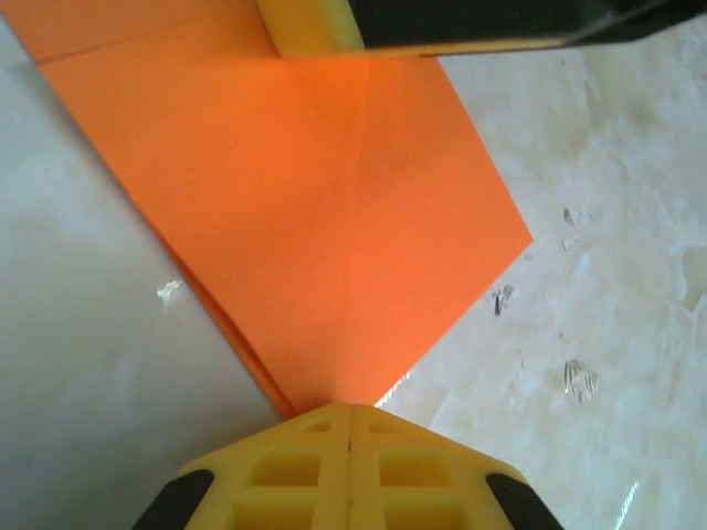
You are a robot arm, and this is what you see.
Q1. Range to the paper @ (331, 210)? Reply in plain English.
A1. The camera is separated from the paper @ (331, 210) by 102 mm.

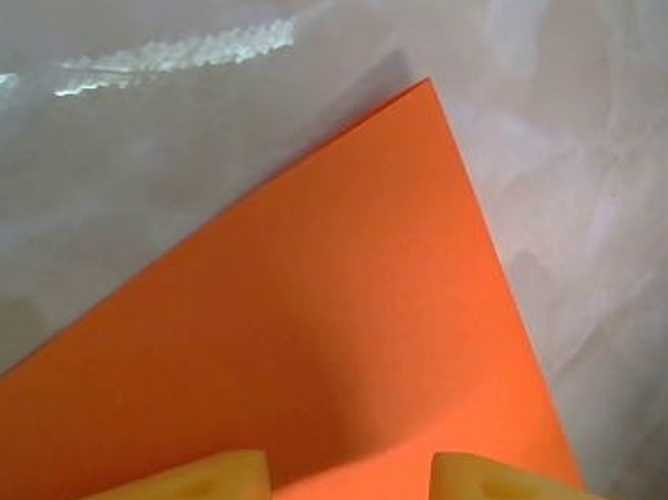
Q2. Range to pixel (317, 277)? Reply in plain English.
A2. The camera is separated from pixel (317, 277) by 93 mm.

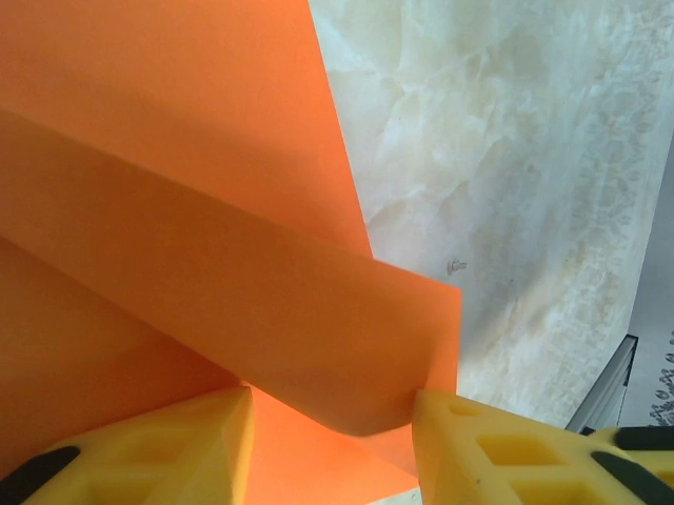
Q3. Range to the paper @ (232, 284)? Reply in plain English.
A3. The camera is separated from the paper @ (232, 284) by 76 mm.

